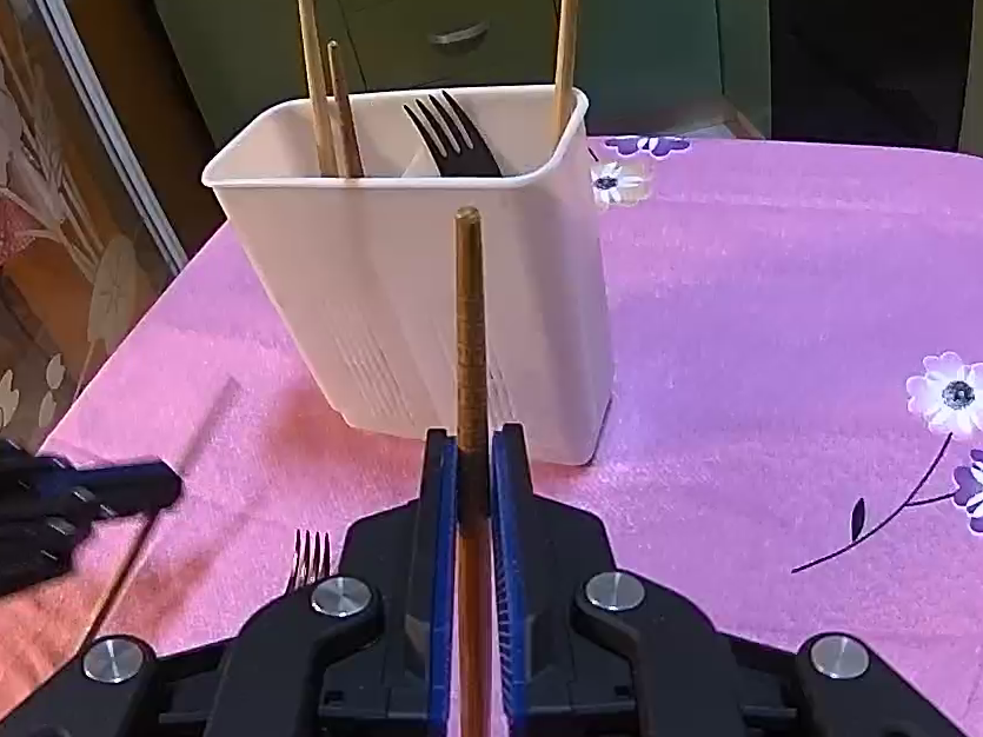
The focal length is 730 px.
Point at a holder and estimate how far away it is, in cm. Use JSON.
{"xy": [422, 281], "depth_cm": 26.2}
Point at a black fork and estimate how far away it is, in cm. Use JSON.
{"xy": [450, 133], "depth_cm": 28.6}
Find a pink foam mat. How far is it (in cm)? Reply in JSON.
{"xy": [818, 329], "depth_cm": 34.3}
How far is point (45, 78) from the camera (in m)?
1.04
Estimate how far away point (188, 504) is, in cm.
35.0
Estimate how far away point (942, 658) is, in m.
0.20
